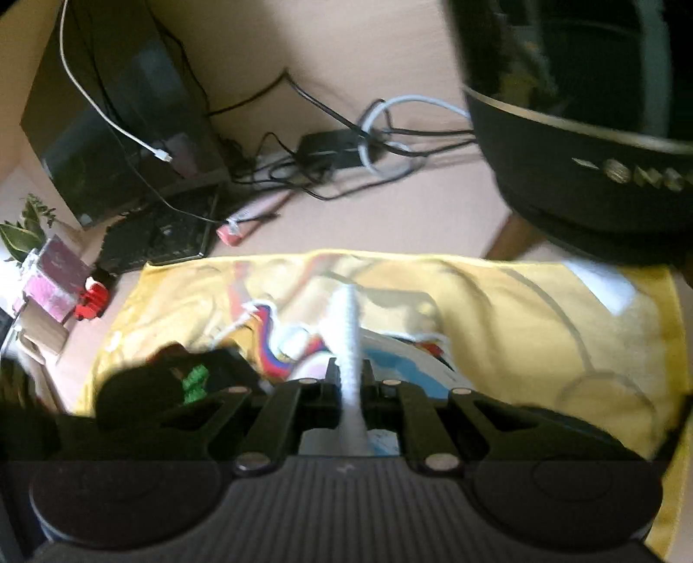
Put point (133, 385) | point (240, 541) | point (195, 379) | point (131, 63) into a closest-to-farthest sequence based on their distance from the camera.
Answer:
point (240, 541) < point (133, 385) < point (195, 379) < point (131, 63)

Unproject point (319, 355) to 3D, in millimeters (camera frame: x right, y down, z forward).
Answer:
(-22, 52, 263)

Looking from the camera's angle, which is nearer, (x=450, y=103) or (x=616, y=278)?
(x=616, y=278)

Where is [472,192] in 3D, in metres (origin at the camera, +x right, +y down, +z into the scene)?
(0.135, -0.106, 0.316)

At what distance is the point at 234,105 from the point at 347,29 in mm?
225

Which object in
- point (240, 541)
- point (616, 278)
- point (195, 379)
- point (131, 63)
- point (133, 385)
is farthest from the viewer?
point (131, 63)

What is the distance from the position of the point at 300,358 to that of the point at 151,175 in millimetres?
377

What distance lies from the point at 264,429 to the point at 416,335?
0.189 meters

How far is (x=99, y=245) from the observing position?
770 millimetres

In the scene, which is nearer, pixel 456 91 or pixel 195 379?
pixel 195 379

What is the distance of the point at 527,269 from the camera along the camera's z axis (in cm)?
23.1

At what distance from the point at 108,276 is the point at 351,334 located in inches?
25.73

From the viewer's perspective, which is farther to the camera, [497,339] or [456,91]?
[456,91]

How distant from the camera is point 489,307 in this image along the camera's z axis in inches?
9.00

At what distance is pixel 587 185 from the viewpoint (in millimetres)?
125

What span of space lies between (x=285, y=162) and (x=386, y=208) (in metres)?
0.201

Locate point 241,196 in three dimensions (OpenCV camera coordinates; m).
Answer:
(-0.169, -0.153, 0.486)

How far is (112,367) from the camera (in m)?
0.378

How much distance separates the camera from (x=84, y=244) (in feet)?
2.987

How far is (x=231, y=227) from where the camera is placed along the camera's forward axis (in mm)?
402

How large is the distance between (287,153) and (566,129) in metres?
0.440

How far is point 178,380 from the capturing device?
132 mm

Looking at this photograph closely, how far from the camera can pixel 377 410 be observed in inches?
3.52
